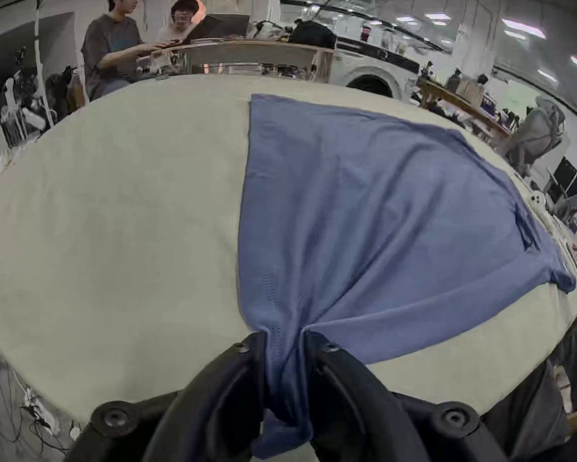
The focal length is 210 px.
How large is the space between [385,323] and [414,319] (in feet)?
0.092

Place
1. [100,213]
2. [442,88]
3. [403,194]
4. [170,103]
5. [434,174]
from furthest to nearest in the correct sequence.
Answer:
[442,88], [170,103], [434,174], [403,194], [100,213]

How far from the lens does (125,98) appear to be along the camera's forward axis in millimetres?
427

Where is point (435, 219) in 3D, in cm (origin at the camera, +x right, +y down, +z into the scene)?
(17.1, -1.5, 20.9)

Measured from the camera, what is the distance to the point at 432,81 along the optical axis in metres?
1.037

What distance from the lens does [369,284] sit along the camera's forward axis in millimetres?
153

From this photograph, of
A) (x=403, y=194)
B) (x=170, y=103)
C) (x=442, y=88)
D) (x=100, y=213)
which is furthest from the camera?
(x=442, y=88)

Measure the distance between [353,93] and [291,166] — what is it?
713mm

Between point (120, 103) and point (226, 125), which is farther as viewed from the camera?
point (120, 103)

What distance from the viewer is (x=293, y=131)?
26.8 cm

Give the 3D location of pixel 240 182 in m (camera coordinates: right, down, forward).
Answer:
(-0.042, -0.044, 0.185)

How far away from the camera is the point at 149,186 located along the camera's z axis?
16.7cm

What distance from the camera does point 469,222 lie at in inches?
8.59

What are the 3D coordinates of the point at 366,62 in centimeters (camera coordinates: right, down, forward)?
(47.0, -101.9, 96.6)

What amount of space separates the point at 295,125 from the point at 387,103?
0.628 metres

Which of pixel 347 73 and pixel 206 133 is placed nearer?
pixel 206 133

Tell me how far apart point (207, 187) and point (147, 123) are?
9.20 inches

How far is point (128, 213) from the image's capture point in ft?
0.474

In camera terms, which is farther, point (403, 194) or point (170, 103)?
point (170, 103)

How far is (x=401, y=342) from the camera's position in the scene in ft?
0.437

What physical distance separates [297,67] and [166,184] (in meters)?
1.312

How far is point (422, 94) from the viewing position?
1.105m

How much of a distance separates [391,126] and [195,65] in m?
1.364
